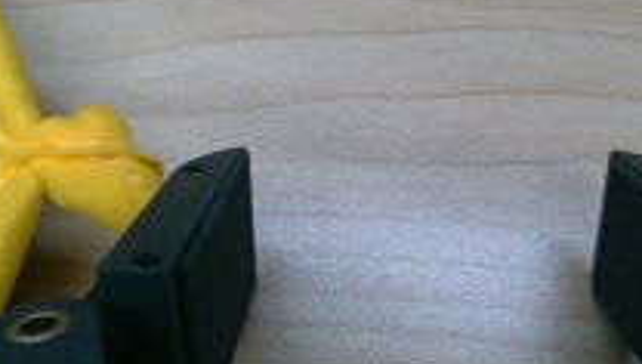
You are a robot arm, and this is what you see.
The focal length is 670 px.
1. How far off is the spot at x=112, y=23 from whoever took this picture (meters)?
~0.138 m.
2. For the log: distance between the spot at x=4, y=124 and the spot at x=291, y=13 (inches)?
~2.4 in.
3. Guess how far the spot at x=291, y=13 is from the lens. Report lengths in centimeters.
~13.7 cm.
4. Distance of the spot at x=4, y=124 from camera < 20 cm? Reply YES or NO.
YES.
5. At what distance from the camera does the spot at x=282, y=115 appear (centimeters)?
~12.5 cm.
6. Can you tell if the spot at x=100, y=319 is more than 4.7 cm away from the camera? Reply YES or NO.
YES.
